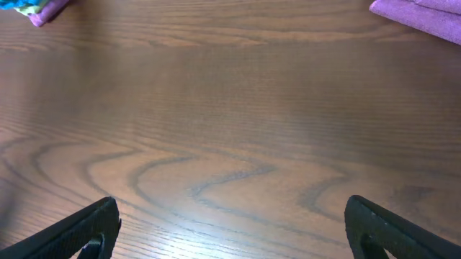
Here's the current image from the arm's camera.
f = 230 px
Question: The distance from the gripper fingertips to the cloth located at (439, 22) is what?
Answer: ~333 millimetres

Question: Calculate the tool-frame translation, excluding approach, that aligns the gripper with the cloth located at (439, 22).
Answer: right: 239 millimetres, up: 71 millimetres

